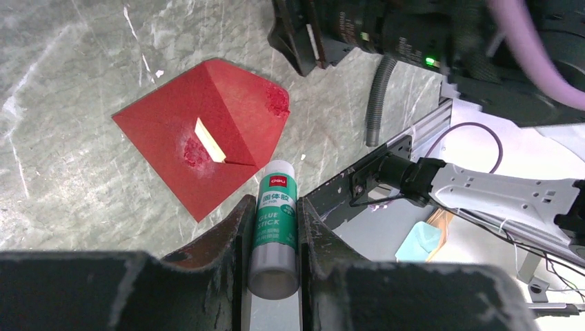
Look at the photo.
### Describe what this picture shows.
A gripper holds a green and white tube that looks like a glue stick near a red envelope on a grey marbled surface, with another robot arm at the right.

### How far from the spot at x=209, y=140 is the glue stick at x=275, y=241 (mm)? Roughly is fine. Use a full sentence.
The distance of the glue stick at x=275, y=241 from the spot at x=209, y=140 is about 272mm.

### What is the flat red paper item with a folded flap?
It looks like an open red envelope.

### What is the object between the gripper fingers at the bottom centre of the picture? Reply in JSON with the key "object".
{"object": "glue stick"}

